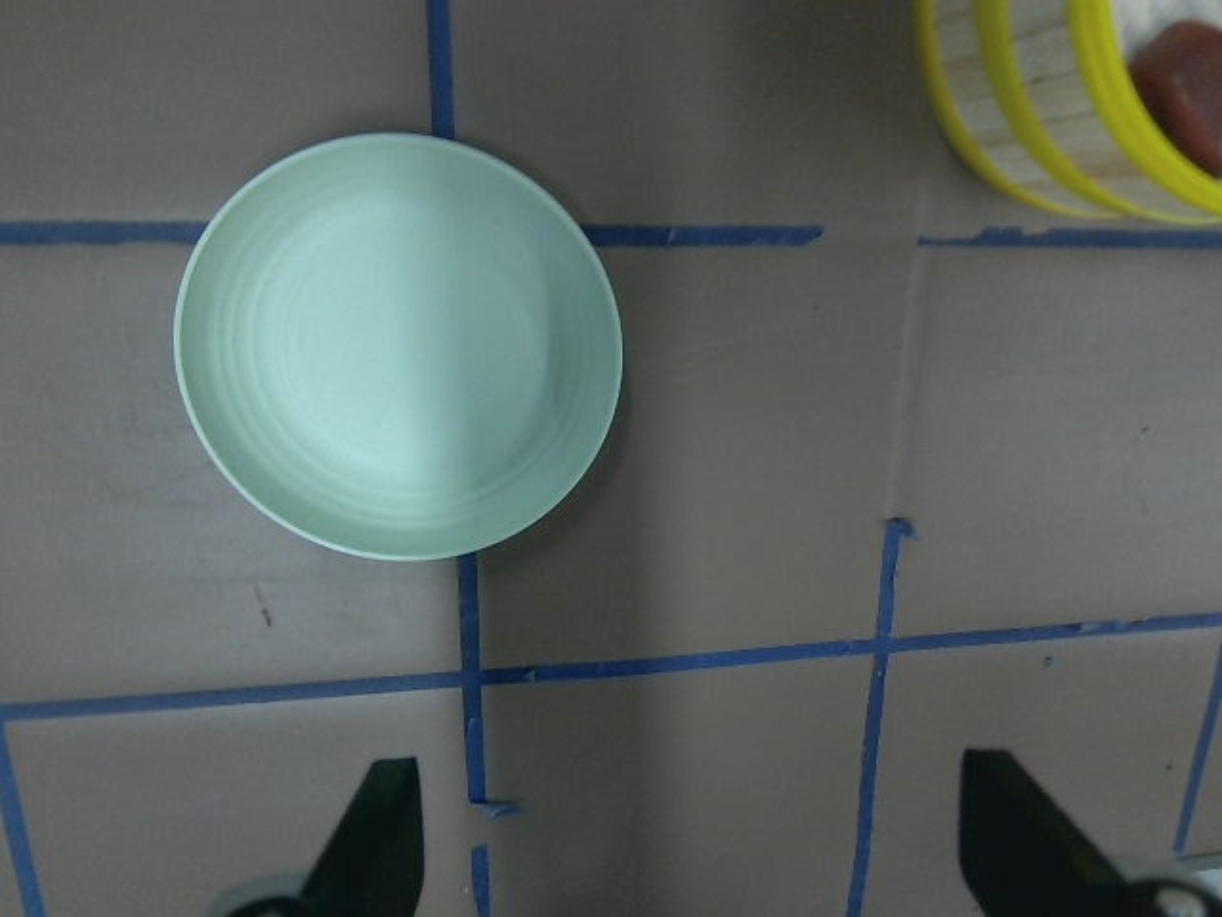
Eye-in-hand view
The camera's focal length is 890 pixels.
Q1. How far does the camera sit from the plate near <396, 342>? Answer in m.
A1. 0.427 meters.

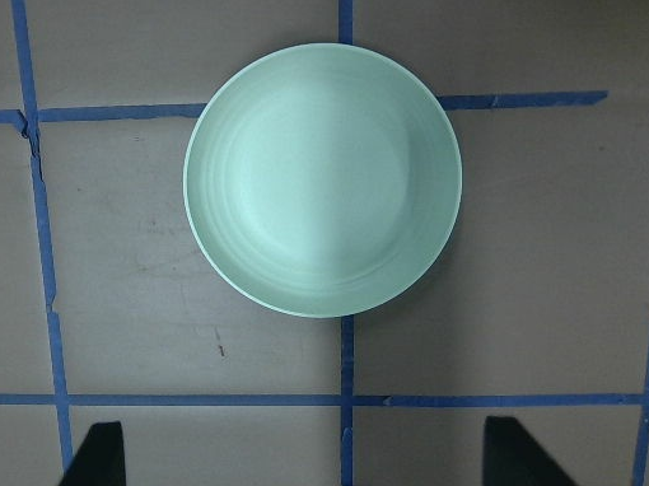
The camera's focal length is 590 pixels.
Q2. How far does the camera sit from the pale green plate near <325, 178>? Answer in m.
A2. 0.447 meters.

